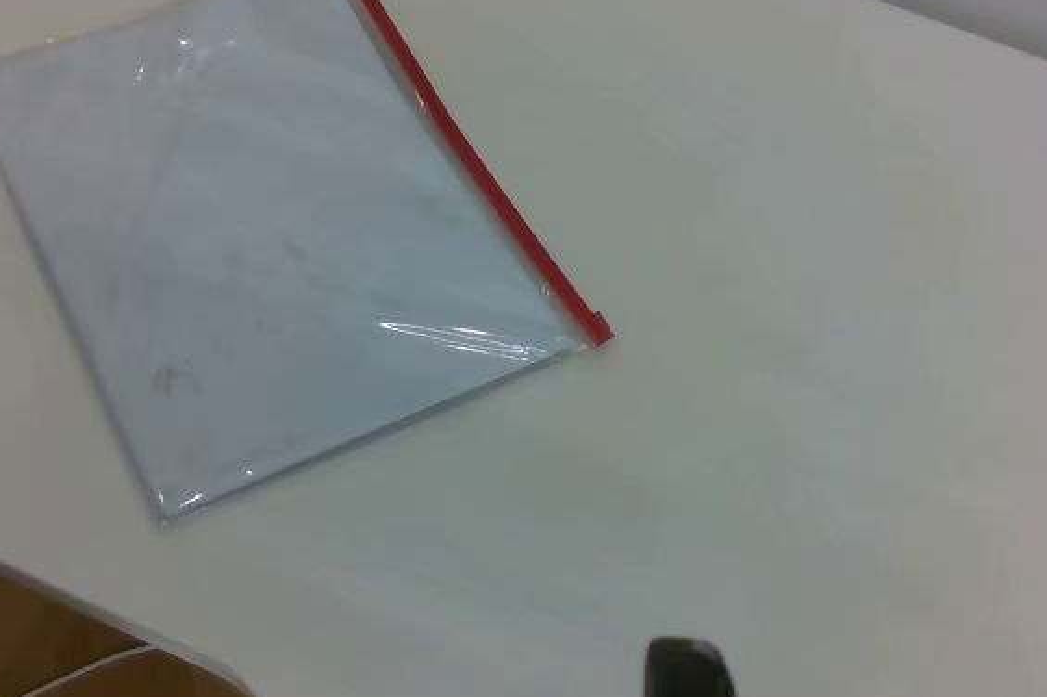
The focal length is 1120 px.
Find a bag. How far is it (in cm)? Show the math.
Position in the image: (262, 234)
Endpoints: (58, 298), (461, 132)
Size in the image = √((461 - 58)² + (298 - 132)²) = 436 px
Physical size ≈ 23.4 cm
Depth = focal length · physical size / size in the image = 1120 · 23.4 / 436 = 60.1 cm
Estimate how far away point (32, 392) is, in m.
0.533
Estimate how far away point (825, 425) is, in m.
0.559
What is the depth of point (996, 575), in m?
0.523
